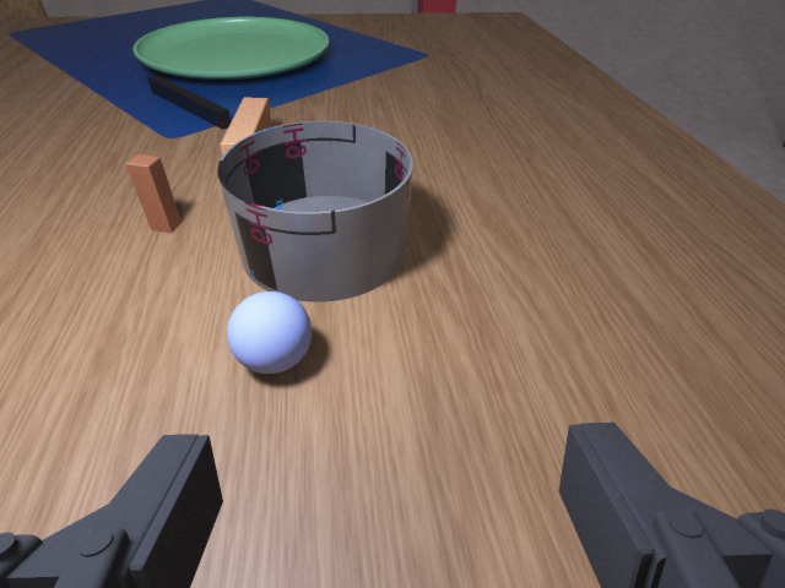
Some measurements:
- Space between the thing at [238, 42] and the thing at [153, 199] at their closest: 24.5 cm
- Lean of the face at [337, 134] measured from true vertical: 0 deg
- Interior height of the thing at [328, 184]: 5.5 cm
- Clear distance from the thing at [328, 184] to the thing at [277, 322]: 2.3 cm
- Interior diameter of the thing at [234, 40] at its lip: 22.0 cm
